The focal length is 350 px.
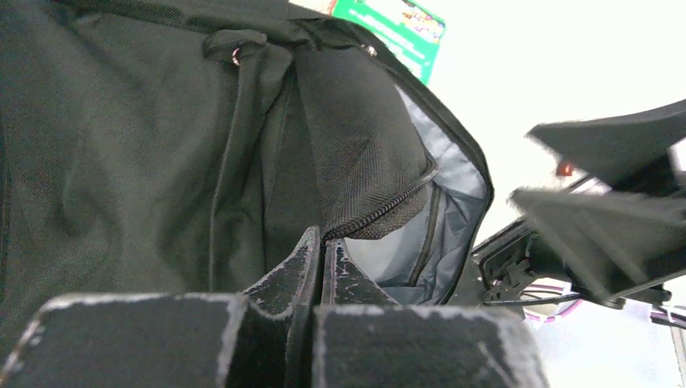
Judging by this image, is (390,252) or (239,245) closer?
(239,245)

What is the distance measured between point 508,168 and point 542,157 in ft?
0.238

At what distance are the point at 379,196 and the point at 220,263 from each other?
0.147 m

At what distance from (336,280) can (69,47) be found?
23.7cm

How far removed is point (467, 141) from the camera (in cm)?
33.0

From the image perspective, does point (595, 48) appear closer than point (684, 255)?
No

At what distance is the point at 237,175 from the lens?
0.860 ft

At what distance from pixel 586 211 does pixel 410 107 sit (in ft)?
0.553

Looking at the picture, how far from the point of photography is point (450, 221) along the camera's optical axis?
0.391 meters

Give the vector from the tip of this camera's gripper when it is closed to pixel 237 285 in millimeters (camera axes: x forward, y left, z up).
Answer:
(106, 71, -48)

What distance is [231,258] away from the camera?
260mm

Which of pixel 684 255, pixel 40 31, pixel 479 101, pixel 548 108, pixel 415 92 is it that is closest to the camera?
pixel 684 255

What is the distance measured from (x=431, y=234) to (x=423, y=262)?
0.107 ft

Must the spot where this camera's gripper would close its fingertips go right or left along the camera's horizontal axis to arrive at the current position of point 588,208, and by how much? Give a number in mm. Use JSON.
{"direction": "right", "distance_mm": 143}

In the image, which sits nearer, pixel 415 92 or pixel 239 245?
pixel 239 245

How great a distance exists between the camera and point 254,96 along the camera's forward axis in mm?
263

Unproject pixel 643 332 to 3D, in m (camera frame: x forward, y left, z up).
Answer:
(0.622, -0.543, -0.246)

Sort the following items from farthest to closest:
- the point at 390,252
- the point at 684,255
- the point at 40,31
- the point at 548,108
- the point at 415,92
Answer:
the point at 548,108 > the point at 390,252 > the point at 415,92 > the point at 40,31 > the point at 684,255

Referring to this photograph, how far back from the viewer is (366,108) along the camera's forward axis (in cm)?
20.3

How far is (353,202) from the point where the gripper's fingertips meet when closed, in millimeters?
22

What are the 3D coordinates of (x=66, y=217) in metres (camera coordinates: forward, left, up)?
(0.220, 0.175, -0.013)

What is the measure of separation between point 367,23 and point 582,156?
23.9cm

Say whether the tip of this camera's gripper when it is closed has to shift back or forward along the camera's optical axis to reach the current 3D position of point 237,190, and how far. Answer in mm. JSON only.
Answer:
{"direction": "forward", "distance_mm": 115}

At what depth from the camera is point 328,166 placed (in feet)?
0.612

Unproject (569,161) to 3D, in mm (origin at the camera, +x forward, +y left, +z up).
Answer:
(277, -181, 28)

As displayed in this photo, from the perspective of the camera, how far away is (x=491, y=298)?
461 mm

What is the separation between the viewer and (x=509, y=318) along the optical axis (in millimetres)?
33
